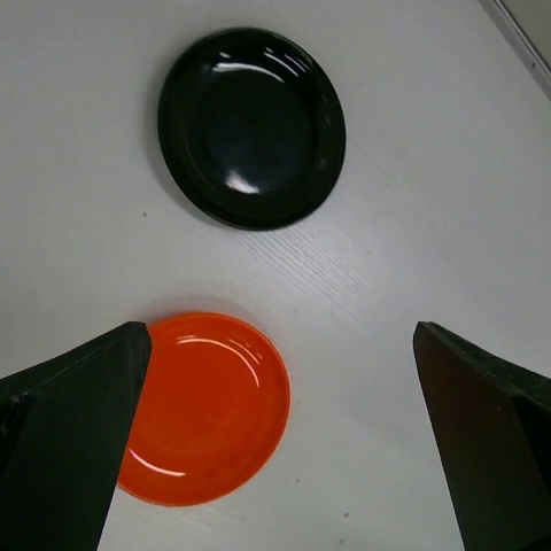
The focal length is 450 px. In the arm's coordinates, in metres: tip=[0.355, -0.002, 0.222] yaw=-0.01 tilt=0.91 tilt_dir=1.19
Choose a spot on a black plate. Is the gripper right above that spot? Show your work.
Black plate: at (251, 121)
Going straight down, the gripper lands at: (169, 287)
Error right in the image ≈ 0.062 m
Error up in the image ≈ 0.129 m
Image right, in the arm's axes = (cos(yaw), sin(yaw)) = (cos(-0.01), sin(-0.01)) = (1.000, -0.010)
Image up, in the arm's axes = (-sin(yaw), cos(yaw)) = (0.010, 1.000)
Move = error right · image right + error up · image up = 0.062 · (1.000, -0.010) + 0.129 · (0.010, 1.000) = (0.063, 0.128) m
Target = tip + move = (0.355, -0.002) + (0.063, 0.128) = (0.418, 0.126) m
Distance to move = √(0.063² + 0.128²) = 0.143 m
Lined up (within 0.02 m)? 0.143 ≥ 0.02, so no
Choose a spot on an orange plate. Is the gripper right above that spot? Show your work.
Orange plate: at (214, 406)
Going straight down, the gripper lands at: (169, 287)
Error right in the image ≈ 0.032 m
Error up in the image ≈ -0.097 m
Image right, in the arm's axes = (cos(yaw), sin(yaw)) = (cos(-0.01), sin(-0.01)) = (1.000, -0.010)
Image up, in the arm's axes = (-sin(yaw), cos(yaw)) = (0.010, 1.000)
Move = error right · image right + error up · image up = 0.032 · (1.000, -0.010) + (-0.097) · (0.010, 1.000) = (0.031, -0.097) m
Target = tip + move = (0.355, -0.002) + (0.031, -0.097) = (0.386, -0.099) m
Distance to move = √(0.031² + (-0.097)²) = 0.102 m
Lined up (within 0.02 m)? 0.102 ≥ 0.02, so no
